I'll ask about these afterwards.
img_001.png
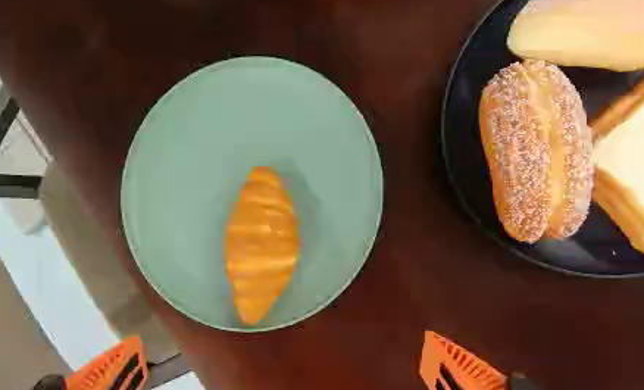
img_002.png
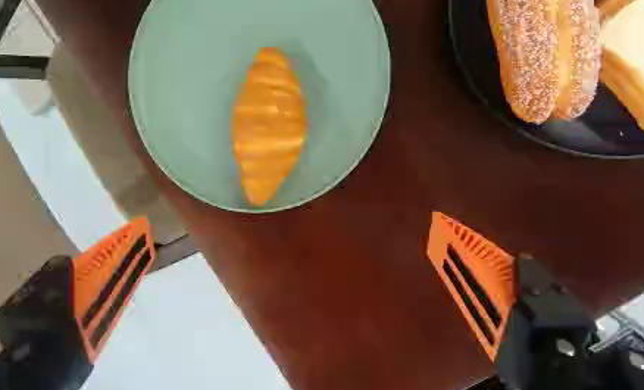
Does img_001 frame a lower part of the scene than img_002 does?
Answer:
no
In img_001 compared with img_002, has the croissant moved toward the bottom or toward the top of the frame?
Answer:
toward the bottom
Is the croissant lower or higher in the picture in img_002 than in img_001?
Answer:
higher
